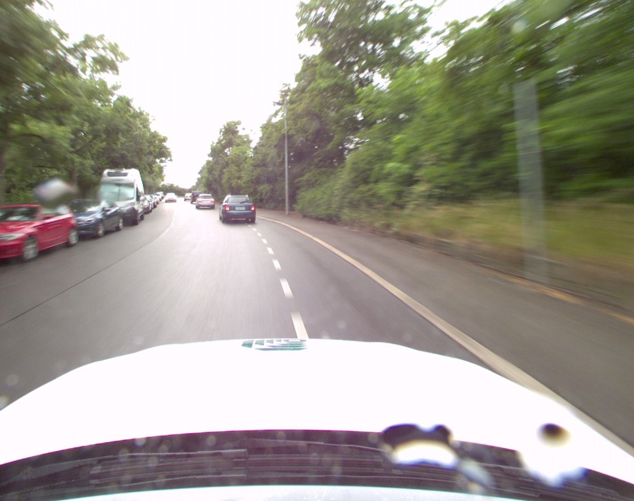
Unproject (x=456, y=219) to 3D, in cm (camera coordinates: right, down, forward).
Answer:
(278, -67, 847)

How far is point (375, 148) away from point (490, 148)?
4.52 m

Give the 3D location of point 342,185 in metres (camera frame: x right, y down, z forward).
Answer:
(1.04, -2.76, 16.95)

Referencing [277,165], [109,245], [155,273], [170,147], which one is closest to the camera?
[155,273]

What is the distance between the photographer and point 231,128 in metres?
49.7

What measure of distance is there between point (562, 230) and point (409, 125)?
9215mm

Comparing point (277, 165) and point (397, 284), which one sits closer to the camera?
point (397, 284)

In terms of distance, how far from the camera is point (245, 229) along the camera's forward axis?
51.6ft

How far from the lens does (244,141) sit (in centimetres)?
5405

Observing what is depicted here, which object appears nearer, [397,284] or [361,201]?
[397,284]

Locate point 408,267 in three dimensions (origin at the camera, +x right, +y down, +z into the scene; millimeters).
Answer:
(1688, 268, 7940)

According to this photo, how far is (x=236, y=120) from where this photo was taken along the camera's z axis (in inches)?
1958

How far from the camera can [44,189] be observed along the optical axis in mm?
28513

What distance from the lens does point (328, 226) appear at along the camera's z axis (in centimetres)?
1658

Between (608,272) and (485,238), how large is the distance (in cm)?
243

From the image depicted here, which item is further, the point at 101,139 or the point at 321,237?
the point at 101,139

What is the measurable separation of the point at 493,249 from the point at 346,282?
2.77m

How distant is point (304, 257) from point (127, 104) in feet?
53.5

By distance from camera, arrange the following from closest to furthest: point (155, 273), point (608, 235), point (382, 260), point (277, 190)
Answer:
point (608, 235), point (155, 273), point (382, 260), point (277, 190)

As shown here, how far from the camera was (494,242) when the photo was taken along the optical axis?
745cm

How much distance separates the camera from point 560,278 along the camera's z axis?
6162mm

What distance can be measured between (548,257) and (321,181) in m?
16.0

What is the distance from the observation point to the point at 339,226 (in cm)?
1652
